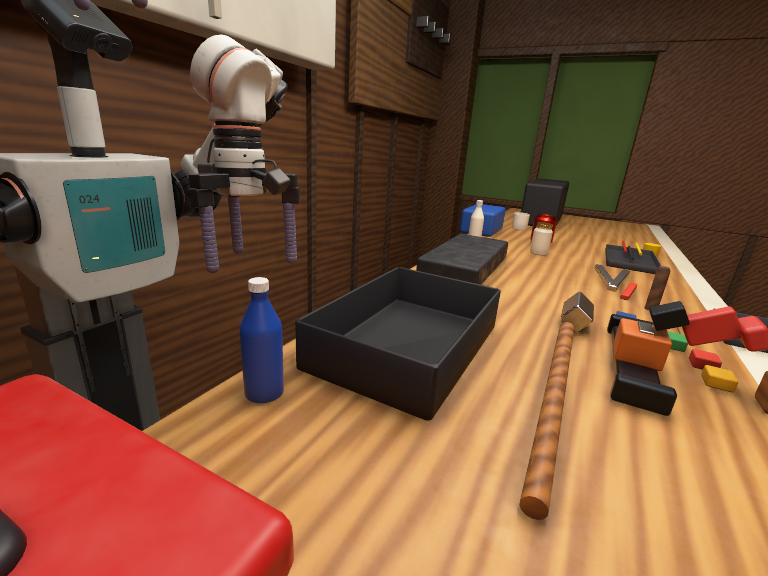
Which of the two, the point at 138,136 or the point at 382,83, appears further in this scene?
the point at 382,83

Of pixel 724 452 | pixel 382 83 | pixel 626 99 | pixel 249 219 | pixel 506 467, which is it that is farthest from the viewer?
pixel 626 99

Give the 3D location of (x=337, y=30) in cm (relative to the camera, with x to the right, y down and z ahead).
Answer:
(-27.9, -154.8, 235.3)

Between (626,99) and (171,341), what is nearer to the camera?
(171,341)

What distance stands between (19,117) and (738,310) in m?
4.717

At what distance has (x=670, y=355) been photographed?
0.955m

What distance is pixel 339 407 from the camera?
0.694 metres

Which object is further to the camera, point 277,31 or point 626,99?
point 626,99

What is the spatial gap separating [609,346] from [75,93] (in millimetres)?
1321

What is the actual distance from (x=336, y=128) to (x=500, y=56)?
6.775ft

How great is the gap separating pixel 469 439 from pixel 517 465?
81 mm

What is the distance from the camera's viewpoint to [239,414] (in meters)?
0.661

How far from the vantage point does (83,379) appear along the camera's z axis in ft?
3.490

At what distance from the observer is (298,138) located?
7.390 ft

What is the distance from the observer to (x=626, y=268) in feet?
5.426

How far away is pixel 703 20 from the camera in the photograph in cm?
294.7

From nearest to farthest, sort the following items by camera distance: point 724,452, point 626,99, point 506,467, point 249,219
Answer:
point 506,467 → point 724,452 → point 249,219 → point 626,99

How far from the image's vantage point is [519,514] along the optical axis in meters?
0.513

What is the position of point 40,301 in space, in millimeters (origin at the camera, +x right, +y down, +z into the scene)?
(-830, 33, 946)

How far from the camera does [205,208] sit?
1.697ft

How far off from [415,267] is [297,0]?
132.0 centimetres

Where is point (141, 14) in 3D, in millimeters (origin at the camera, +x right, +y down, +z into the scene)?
(-784, -884, 1265)

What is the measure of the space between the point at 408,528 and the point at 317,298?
7.738ft
